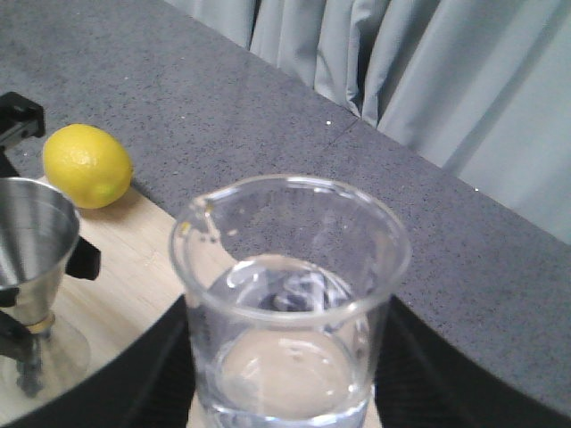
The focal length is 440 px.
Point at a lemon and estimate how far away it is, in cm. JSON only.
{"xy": [87, 165], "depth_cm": 34.2}
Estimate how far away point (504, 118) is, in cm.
55.4
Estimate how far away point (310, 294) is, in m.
0.12
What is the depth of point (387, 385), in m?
0.10
